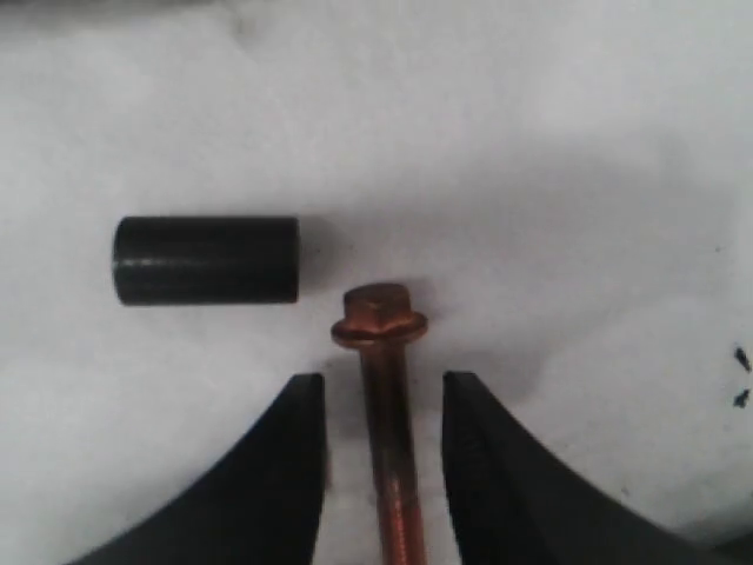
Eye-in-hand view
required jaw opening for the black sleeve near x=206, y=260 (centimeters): 1.9
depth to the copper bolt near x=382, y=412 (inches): 5.2
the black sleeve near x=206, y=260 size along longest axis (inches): 1.5
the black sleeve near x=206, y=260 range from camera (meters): 0.123
